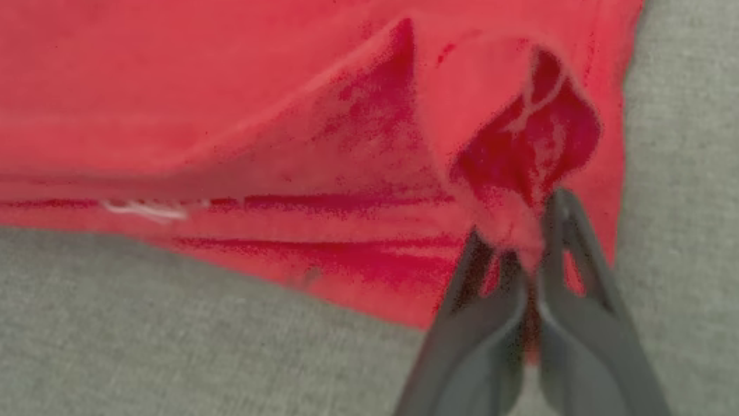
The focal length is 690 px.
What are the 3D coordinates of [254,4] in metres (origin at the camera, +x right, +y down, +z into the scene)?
(-0.032, -0.058, 0.200)

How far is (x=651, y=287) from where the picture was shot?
5.12 inches

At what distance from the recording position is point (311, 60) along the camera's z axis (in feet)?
0.579

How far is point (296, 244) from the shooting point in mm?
153

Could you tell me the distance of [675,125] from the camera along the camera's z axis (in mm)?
150

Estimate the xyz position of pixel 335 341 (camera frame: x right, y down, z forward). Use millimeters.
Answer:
(-6, 26, 143)

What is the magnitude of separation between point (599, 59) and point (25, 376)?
5.67 inches

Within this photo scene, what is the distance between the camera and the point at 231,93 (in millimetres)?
178

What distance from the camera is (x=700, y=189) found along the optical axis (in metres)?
0.139

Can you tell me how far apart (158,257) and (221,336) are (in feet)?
0.090

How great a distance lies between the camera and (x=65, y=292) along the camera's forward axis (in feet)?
0.551

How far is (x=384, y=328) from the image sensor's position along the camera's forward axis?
0.467 ft

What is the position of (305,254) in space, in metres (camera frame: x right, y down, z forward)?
(-0.013, 0.009, 0.152)

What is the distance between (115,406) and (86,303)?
0.027 meters

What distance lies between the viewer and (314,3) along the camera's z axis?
19.4 centimetres
